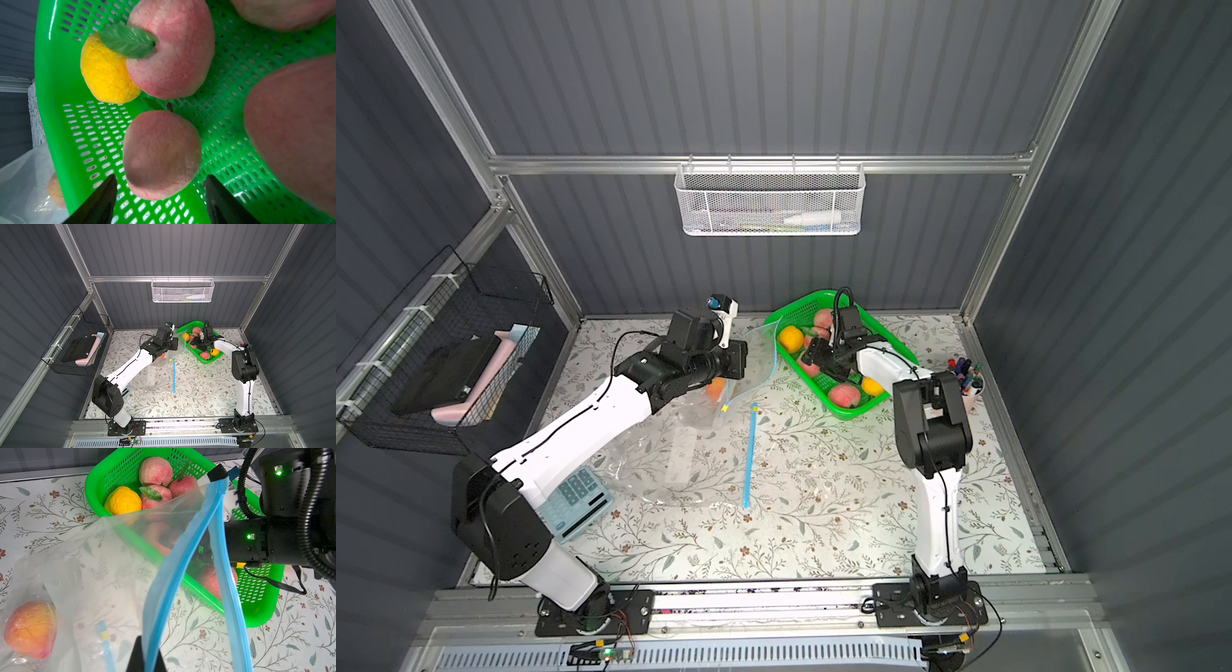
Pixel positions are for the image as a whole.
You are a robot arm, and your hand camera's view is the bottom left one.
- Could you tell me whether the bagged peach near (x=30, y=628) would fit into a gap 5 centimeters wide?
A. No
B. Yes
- A
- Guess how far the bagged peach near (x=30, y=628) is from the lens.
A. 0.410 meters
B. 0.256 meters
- B
